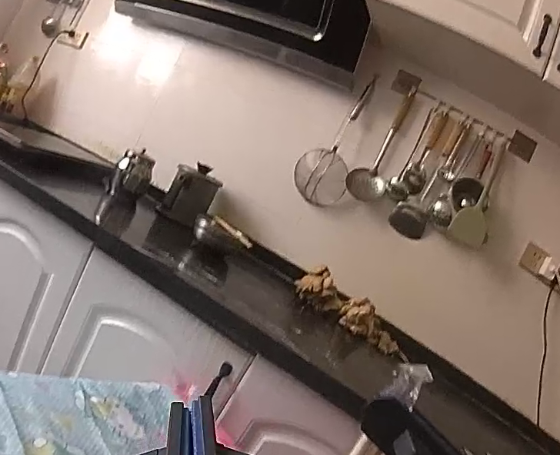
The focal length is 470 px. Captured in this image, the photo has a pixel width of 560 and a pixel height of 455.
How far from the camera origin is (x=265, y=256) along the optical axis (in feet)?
4.42

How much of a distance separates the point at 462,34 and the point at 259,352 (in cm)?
81.9

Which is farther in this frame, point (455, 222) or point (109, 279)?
point (455, 222)

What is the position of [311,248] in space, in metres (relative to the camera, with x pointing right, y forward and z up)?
(0.090, 1.333, -0.056)

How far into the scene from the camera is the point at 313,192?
1.32 m

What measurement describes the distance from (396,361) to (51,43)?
1.68 meters

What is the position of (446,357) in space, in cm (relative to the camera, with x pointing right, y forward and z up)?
(46.5, 120.7, -33.1)

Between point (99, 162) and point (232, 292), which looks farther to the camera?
point (99, 162)

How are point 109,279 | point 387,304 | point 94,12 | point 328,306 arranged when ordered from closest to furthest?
point 109,279 < point 328,306 < point 387,304 < point 94,12

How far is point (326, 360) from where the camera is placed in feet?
2.58

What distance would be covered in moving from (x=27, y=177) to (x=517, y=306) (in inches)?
49.50

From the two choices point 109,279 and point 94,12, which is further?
point 94,12

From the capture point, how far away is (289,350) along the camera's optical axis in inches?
29.56

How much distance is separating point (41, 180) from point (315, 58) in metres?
0.79

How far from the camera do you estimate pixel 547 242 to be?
45.69 inches

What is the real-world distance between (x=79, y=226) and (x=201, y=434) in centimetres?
86.9

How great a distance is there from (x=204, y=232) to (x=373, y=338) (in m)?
0.48

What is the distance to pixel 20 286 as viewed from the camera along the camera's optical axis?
94.3cm

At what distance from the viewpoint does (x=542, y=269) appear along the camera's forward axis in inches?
45.40

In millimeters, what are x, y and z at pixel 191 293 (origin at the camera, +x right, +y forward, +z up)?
(-151, 799, -113)

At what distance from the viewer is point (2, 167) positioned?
95.2 cm

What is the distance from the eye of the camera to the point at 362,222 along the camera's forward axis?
4.272ft

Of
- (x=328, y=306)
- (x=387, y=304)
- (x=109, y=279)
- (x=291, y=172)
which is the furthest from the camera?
(x=291, y=172)
